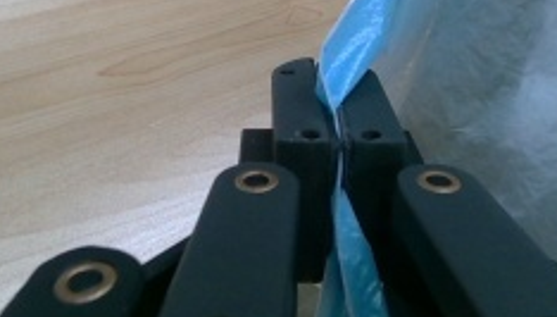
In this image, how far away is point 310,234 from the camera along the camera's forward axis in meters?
0.09

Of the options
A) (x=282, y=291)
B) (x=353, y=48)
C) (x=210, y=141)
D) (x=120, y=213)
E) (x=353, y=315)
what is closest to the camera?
(x=282, y=291)

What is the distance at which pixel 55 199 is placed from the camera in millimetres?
219

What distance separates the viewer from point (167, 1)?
29.8cm

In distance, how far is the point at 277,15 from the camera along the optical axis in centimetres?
32.6

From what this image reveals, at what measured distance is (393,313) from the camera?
8.3cm

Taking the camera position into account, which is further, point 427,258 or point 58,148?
point 58,148

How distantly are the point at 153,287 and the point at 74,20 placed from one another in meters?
0.24

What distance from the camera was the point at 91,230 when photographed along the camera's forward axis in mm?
218

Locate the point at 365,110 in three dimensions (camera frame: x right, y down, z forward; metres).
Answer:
(0.016, -0.009, 0.096)

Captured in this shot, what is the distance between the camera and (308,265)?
3.71 inches

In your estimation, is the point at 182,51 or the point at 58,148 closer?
the point at 58,148

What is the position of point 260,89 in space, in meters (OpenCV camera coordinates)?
(-0.010, -0.039, 0.289)

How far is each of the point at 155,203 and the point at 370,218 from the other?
16.0cm

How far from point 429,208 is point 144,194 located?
18.1 cm

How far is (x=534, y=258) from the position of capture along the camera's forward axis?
61 mm

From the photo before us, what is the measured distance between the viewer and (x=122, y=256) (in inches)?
2.61

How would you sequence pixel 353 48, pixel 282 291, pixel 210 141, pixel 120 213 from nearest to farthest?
pixel 282 291 < pixel 353 48 < pixel 120 213 < pixel 210 141

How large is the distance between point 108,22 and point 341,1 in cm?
16.4

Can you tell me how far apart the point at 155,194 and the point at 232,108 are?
65 mm

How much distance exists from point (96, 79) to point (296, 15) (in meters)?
0.14

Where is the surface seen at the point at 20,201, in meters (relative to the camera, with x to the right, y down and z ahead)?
(-0.105, 0.017, 0.213)

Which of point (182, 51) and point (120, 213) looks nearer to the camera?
point (120, 213)
